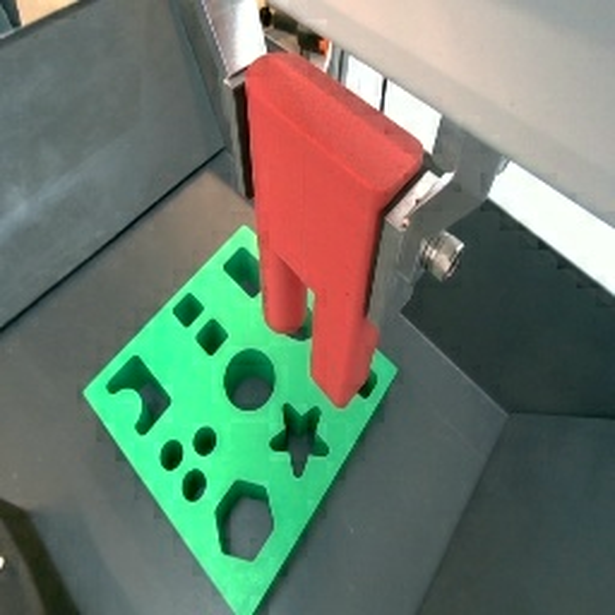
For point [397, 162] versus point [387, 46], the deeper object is point [397, 162].
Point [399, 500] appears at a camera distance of 391 millimeters.
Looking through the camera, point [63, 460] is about 392 millimeters away.
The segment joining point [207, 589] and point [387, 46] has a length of 379 millimeters.
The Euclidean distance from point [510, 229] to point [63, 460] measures 485 millimeters.
